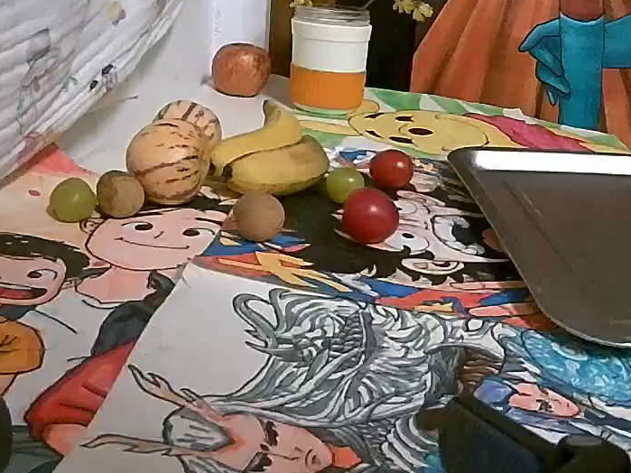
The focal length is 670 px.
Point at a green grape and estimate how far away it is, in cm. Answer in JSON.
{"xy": [70, 201], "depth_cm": 37.3}
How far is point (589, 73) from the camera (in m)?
0.878
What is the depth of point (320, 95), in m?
0.674
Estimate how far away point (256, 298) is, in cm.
29.8
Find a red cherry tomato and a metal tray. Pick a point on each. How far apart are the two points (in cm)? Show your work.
Red cherry tomato: at (371, 217), depth ≈ 36.7 cm
Metal tray: at (622, 250), depth ≈ 37.4 cm
Offset in the image plane ≈ 17.4 cm
Depth offset = 37.4 - 36.7 = 0.7 cm
Total distance = √(offset in the image plane² + depth offset²) = √(17.4² + 0.7²) = 17.4 cm
